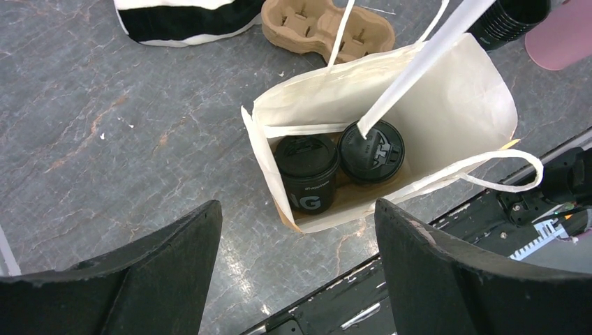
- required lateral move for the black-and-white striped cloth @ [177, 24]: Left
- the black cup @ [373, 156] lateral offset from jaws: Right: 10 cm
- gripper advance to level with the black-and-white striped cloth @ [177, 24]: 40 cm
